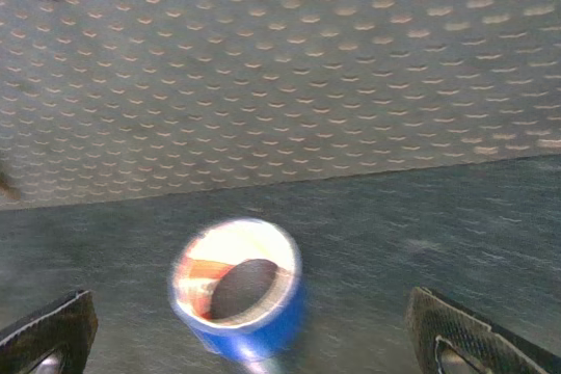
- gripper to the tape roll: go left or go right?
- left
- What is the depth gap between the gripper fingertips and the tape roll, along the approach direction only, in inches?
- 6.3 in
